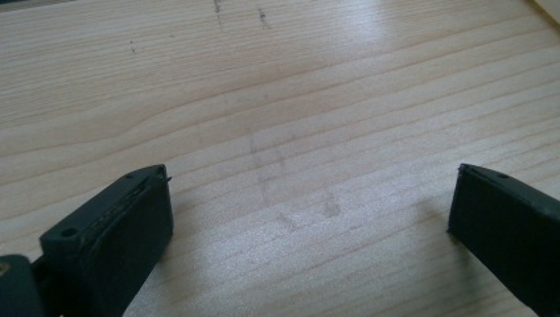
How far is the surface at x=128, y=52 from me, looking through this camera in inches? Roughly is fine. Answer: 5 in
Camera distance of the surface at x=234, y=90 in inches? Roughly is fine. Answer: 5 in
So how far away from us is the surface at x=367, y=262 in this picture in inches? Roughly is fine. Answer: 4 in
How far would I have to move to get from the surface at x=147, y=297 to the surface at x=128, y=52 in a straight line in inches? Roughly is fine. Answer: 4 in
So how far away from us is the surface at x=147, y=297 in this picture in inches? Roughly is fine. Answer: 3 in
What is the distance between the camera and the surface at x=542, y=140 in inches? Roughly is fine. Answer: 4 in
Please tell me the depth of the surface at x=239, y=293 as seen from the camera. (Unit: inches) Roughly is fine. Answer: 3 in
